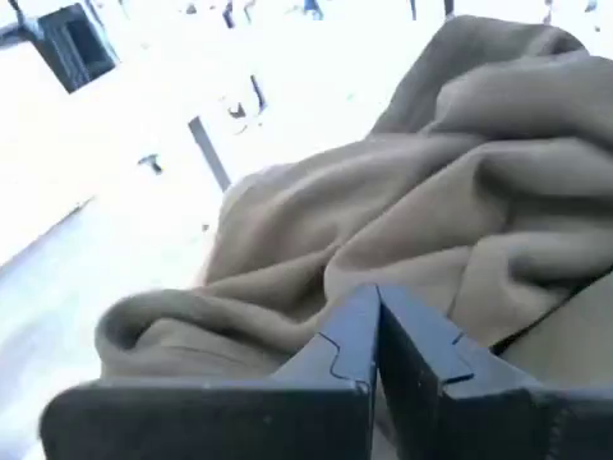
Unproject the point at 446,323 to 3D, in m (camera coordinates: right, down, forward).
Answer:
(0.027, 0.018, 0.078)

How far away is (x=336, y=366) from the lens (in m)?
0.06

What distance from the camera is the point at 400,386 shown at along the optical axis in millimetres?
78

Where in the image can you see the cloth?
(478, 191)

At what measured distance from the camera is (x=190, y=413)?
3.5 cm

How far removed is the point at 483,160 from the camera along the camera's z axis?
0.21 metres

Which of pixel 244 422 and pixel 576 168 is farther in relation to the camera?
pixel 576 168

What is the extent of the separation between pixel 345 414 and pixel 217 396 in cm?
1.1

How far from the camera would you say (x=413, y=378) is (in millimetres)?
69

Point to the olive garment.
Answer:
[299,326]

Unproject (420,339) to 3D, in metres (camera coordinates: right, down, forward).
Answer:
(0.020, 0.019, 0.071)

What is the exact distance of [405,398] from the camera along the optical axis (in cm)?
7.4

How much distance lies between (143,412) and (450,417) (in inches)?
1.48

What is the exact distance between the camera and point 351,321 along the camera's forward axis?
8.1 centimetres

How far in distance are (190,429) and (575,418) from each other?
0.03 meters

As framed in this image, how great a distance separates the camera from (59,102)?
111.4cm
